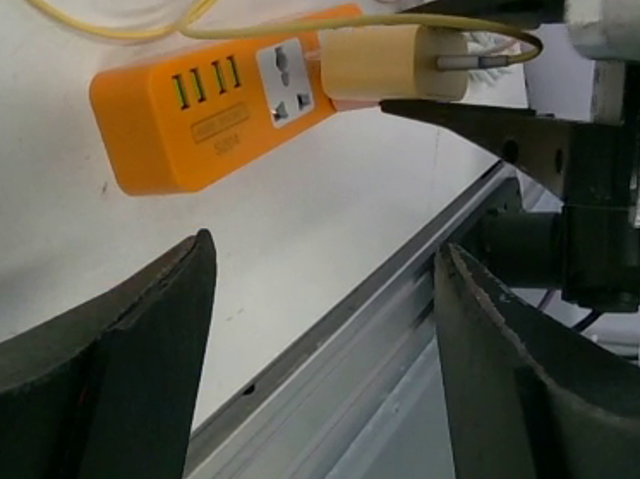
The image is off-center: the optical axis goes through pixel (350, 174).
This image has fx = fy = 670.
In the camera frame (x forward, y left, z up), what are the coordinates of the orange power strip if the origin is placed at the point where the gripper's fingertips meet? Use mm. -> [95, 53, 38]
Work out the vector from the gripper's fingertips to the yellow plug, giving x, y, z in mm along the camera axes x forward, y left, z up. -> [95, -13, 58]
